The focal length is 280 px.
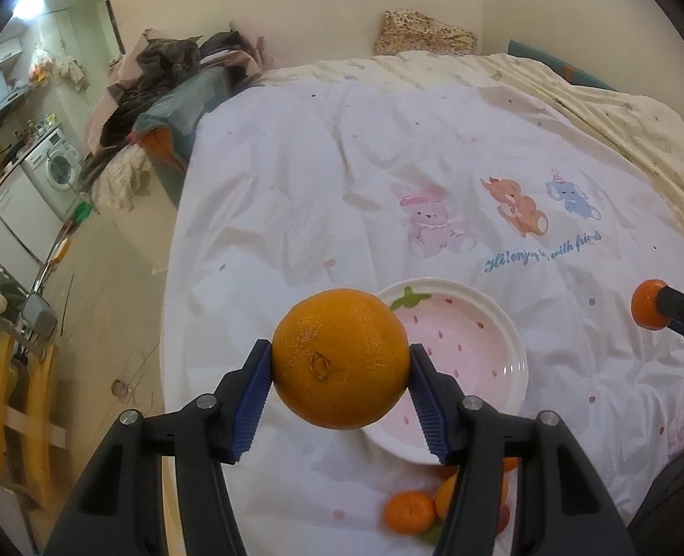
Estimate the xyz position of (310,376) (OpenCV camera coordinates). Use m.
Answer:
(-0.012, 0.036, 0.099)

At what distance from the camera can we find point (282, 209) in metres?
0.391

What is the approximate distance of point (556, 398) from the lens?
0.218 m

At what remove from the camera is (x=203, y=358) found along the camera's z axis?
0.270 m

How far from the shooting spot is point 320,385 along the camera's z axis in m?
0.097

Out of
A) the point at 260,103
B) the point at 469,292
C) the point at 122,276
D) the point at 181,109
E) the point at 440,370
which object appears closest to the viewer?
the point at 440,370

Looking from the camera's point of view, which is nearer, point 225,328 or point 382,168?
point 225,328

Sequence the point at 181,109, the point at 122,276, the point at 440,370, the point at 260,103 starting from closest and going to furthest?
the point at 440,370
the point at 181,109
the point at 260,103
the point at 122,276

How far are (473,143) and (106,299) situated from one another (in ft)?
5.066

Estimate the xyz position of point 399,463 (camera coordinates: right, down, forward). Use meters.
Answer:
(0.053, 0.169, 0.210)

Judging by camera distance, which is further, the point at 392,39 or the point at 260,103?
the point at 392,39

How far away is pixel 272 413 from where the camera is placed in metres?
0.234

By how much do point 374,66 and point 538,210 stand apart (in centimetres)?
82.1

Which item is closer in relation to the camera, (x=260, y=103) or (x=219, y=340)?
(x=219, y=340)

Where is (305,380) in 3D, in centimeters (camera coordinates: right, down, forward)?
(-1.4, 3.8, 9.9)

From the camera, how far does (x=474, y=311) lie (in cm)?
29.4

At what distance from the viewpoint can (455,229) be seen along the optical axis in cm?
37.4

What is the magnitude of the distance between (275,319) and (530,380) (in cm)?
29.4

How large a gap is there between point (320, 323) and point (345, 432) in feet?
0.580

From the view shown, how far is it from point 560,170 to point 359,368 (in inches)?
24.68

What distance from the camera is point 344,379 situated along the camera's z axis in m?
0.096

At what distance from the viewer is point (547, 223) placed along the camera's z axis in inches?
14.02

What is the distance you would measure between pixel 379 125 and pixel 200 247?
434 mm
